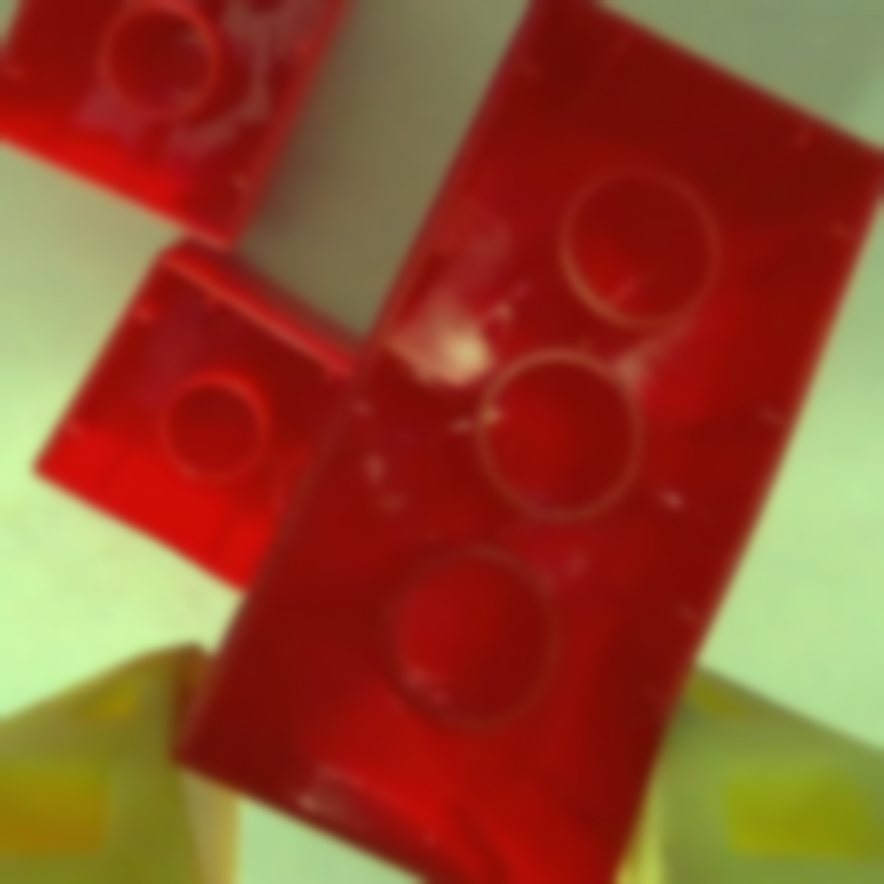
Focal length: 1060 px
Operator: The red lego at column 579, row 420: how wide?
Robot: roughly 31 mm
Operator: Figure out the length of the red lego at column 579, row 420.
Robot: roughly 65 mm
